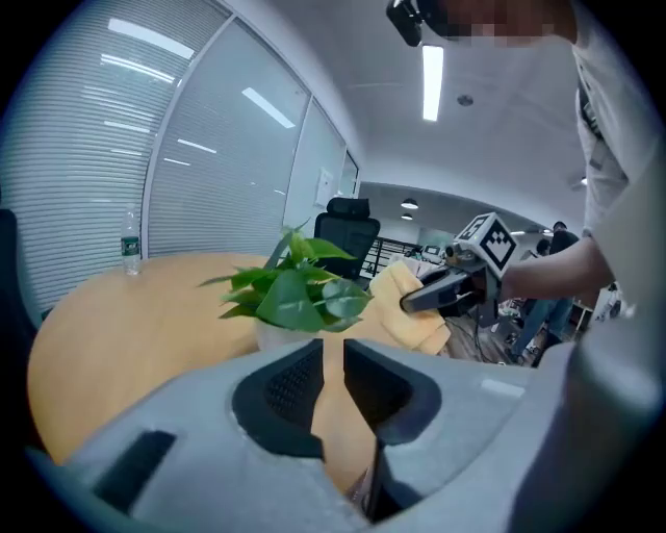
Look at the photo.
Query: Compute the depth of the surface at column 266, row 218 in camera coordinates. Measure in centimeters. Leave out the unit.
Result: 128.1
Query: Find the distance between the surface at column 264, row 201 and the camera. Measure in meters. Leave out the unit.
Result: 1.205
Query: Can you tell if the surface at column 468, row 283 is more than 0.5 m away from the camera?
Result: No.
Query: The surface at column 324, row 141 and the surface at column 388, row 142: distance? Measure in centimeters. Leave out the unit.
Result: 210.3
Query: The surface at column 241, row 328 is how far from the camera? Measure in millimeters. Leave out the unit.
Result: 286
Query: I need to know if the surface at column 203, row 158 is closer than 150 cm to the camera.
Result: Yes.
